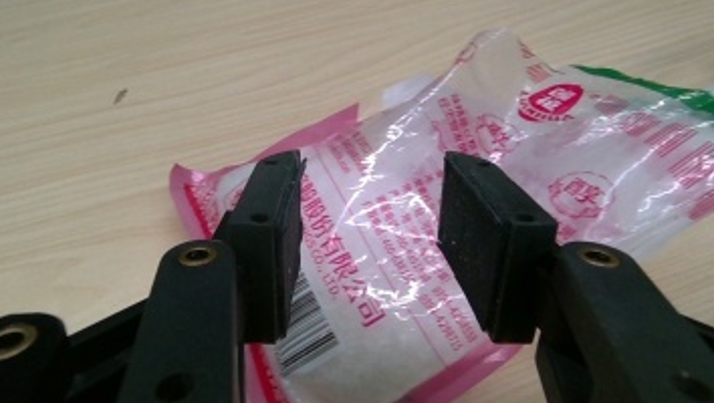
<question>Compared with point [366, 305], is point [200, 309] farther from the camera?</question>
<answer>nope</answer>
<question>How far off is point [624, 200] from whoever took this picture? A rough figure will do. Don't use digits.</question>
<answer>fifteen centimetres</answer>
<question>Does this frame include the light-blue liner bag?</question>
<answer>nope</answer>
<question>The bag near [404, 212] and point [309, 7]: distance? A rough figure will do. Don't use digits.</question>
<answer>twenty-six centimetres</answer>
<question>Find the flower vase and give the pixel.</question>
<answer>no flower vase in this image</answer>
